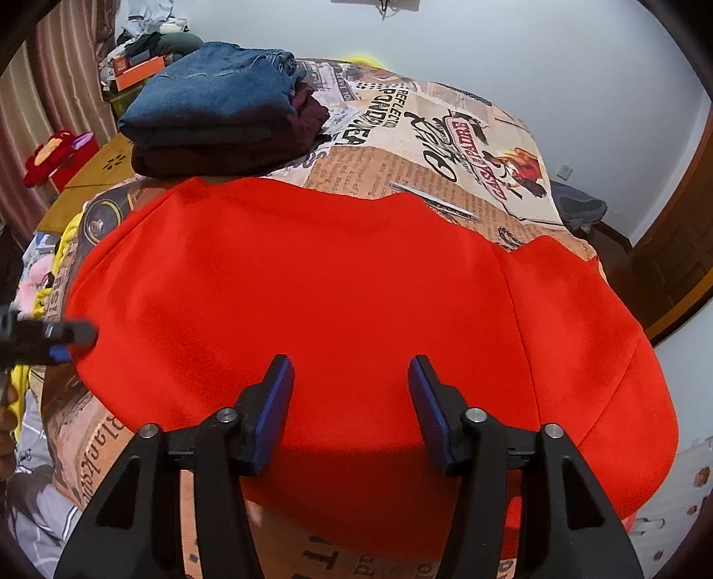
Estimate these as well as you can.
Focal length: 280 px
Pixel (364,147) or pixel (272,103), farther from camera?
pixel (364,147)

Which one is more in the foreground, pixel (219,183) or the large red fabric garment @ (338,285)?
large red fabric garment @ (338,285)

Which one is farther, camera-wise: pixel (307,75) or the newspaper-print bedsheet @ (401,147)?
pixel (307,75)

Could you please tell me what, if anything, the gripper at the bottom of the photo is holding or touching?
Possibly touching the red fabric

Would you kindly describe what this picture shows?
A large piece of red fabric lies on a bed with a newspaper-print sheet, with a stack of clothes behind it and black gripper jaws in the foreground.

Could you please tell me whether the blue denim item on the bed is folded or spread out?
The blue denim item is folded.

